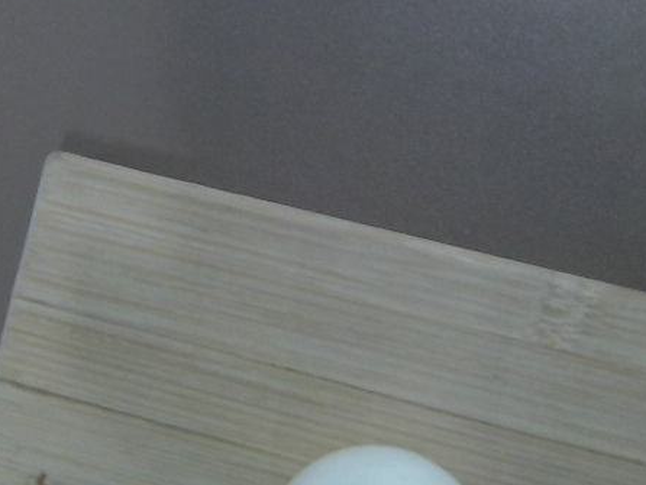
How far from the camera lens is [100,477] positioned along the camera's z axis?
0.179 metres

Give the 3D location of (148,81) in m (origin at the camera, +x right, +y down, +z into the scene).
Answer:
(-0.052, -0.048, 0.197)

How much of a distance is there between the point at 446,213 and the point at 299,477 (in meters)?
0.082

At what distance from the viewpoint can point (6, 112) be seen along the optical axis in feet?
0.655

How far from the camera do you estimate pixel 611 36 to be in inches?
7.41

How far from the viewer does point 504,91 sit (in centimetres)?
19.0

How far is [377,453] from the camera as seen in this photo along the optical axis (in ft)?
0.556

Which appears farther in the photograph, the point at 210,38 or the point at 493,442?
the point at 210,38

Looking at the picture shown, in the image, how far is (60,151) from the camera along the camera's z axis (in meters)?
0.198

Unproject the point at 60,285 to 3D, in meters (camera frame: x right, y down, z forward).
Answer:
(-0.071, 0.012, 0.181)

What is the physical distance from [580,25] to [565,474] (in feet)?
0.400

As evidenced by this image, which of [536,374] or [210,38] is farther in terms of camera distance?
[210,38]

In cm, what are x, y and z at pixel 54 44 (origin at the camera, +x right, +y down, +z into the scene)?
(-8.0, -5.9, 19.9)

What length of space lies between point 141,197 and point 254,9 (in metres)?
0.065

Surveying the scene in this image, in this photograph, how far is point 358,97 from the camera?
193 mm

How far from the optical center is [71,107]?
0.198m

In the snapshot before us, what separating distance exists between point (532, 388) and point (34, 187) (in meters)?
0.152

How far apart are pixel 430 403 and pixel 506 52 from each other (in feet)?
0.328

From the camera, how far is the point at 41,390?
18.1 cm

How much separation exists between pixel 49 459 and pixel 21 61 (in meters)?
0.116
